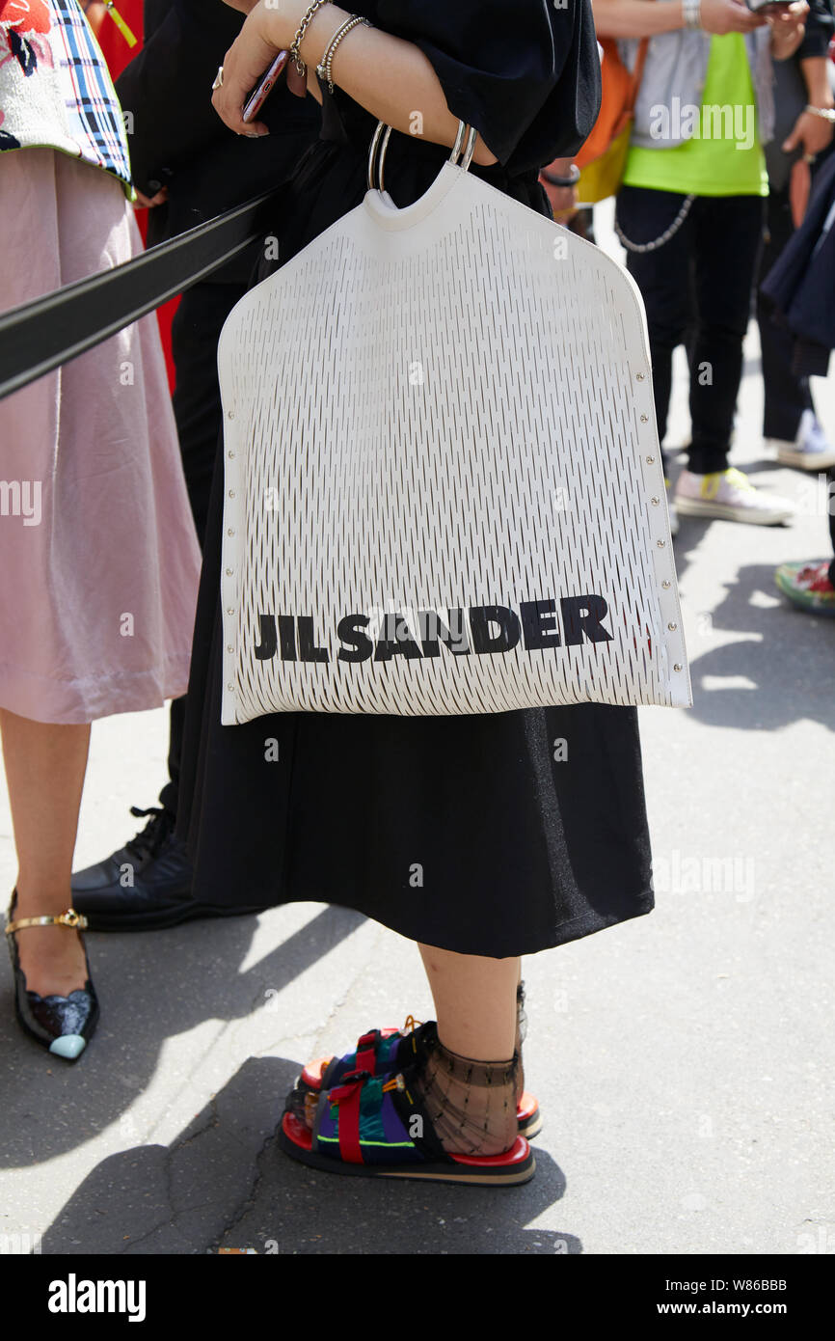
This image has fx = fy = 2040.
lens-to-perforated white leather bag @ [444, 472] distance	5.6 feet.
Distance (the black leather shoe @ [145, 883], the white sneaker @ [729, 498])	6.2 feet.
the white sneaker @ [729, 498] distance from lens	13.0 feet.
farther from camera (the black leather shoe @ [145, 883] vs the colorful platform sandal @ [390, 1135])	The black leather shoe.
max dimension of the colorful platform sandal @ [390, 1135]	0.8 feet.
width (the perforated white leather bag @ [444, 472])	1.6 feet.
width of the white sneaker @ [729, 498] in scene	0.3 feet.
